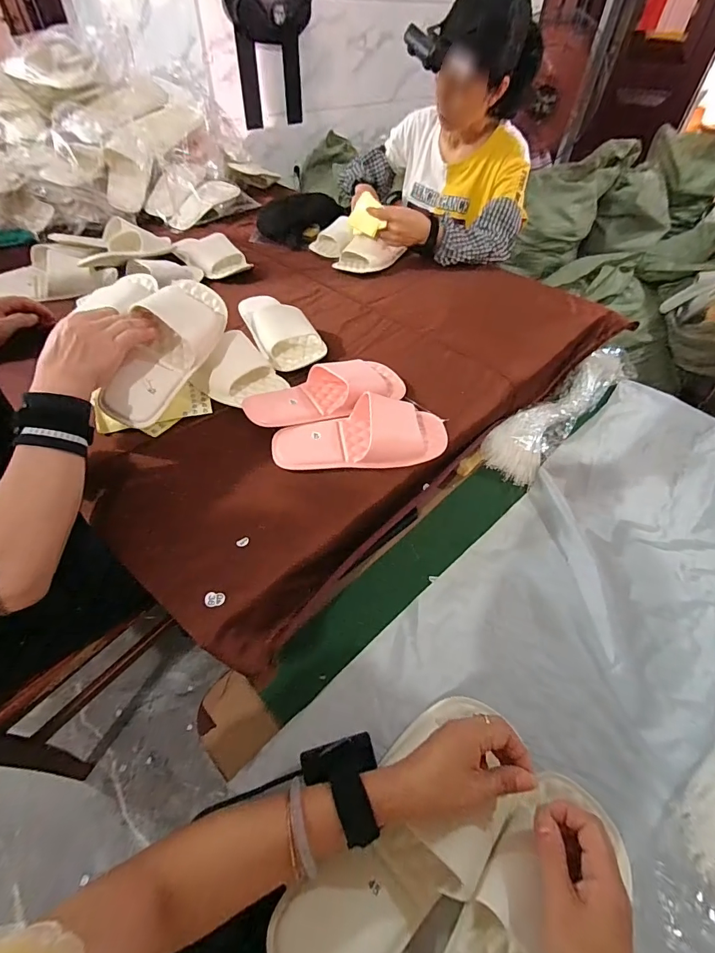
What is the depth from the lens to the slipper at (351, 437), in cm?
53.8
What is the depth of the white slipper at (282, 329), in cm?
70.8
